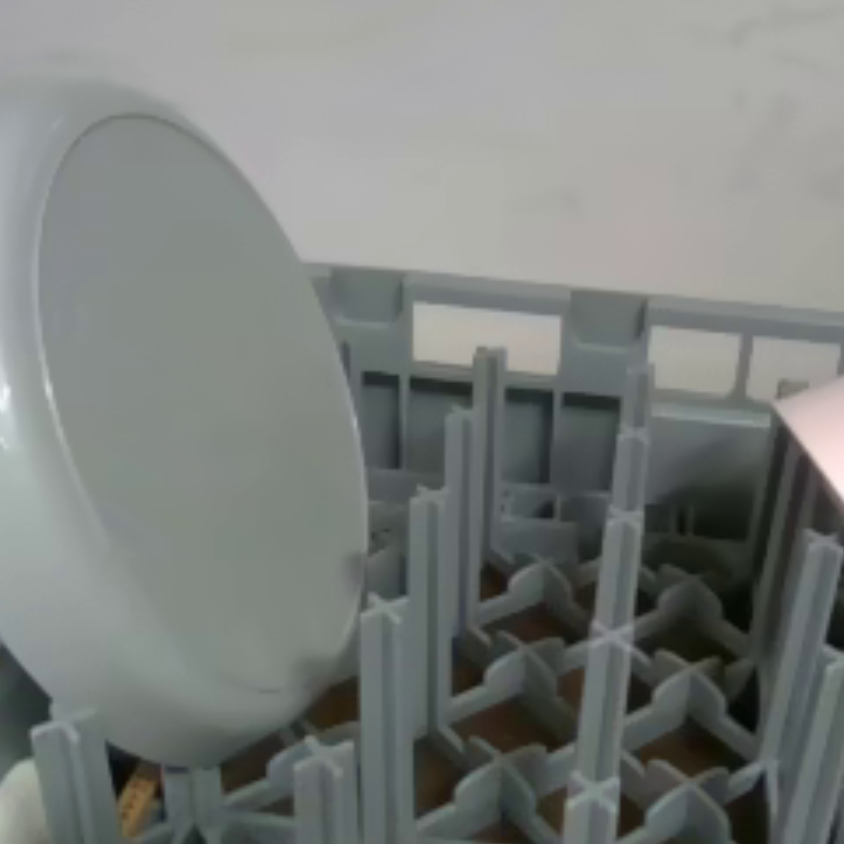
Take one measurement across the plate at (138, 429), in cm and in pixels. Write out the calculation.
True size ≈ 15.7 cm
Edges: (28, 96), (233, 752)
Apparent size = √((233 - 28)² + (752 - 96)²) = 687 px
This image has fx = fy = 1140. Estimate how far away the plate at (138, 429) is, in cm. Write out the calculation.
Depth = focal length · true size / apparent size = 1140 · 15.7 / 687 = 26.1 cm
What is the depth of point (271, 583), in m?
0.304
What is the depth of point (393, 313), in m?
0.460
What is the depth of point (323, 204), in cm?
59.7
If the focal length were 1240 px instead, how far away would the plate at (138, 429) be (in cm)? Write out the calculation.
Depth = focal length · true size / apparent size = 1240 · 15.7 / 687 = 28.3 cm
